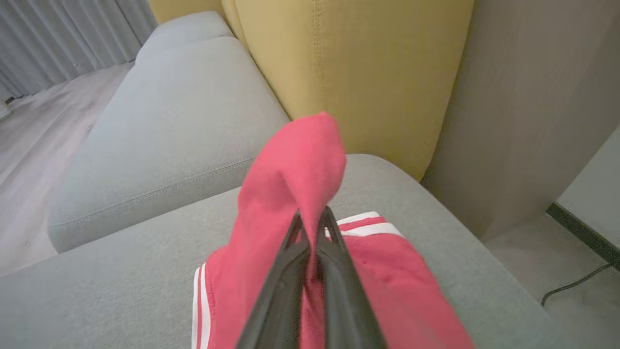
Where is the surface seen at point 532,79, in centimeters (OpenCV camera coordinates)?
(34.7, -17.8, 35.6)

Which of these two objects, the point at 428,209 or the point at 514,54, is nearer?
the point at 428,209

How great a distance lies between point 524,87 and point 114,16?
364.8cm

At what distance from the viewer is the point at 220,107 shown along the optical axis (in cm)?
58.7

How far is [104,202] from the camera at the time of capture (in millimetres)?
441

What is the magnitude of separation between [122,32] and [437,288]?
3732 mm

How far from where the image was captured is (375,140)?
482 millimetres

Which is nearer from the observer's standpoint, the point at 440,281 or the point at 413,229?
the point at 440,281

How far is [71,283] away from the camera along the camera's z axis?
280 mm

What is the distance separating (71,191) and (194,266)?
41.2 cm

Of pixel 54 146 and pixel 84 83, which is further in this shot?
pixel 84 83

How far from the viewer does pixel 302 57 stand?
1.316 ft

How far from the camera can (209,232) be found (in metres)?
0.306

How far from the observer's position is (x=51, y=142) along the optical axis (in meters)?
1.511

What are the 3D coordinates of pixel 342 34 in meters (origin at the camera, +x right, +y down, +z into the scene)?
(0.046, -0.229, 0.339)

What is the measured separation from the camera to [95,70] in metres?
2.680

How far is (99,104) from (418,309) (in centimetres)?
256.2
